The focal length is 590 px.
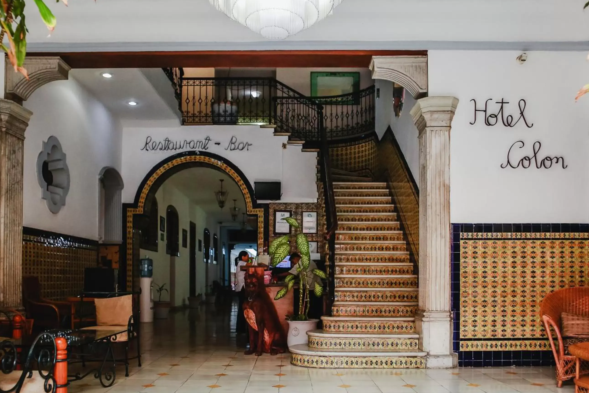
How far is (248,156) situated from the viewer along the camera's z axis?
39.3 feet

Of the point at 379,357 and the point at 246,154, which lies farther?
the point at 246,154

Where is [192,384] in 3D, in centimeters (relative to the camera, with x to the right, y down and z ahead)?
(-103, 190, 592)

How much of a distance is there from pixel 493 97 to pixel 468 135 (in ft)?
1.84

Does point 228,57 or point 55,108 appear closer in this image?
point 228,57

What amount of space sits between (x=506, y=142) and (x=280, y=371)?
378 cm

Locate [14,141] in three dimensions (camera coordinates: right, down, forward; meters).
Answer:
(-3.39, -0.66, 7.17)

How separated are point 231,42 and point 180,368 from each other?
3.92 m

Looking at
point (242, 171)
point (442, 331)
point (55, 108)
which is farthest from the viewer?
point (242, 171)

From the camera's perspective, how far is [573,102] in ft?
22.9

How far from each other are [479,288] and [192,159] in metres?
6.95

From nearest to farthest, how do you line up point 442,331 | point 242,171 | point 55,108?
point 442,331
point 55,108
point 242,171

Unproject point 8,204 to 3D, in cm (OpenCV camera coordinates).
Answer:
(-340, 9, 706)

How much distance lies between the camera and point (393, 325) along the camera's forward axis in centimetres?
728

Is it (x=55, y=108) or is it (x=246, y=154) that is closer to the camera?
(x=55, y=108)

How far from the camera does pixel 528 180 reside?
6.93 m

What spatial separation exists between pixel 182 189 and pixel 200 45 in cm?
1029

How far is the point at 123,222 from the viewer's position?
11.9 m

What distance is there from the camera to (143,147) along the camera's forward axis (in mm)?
12007

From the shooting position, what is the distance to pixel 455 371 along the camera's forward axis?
649cm

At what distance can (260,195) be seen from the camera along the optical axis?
11773 mm

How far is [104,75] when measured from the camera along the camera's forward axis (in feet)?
29.9

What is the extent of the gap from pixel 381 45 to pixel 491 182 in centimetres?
211
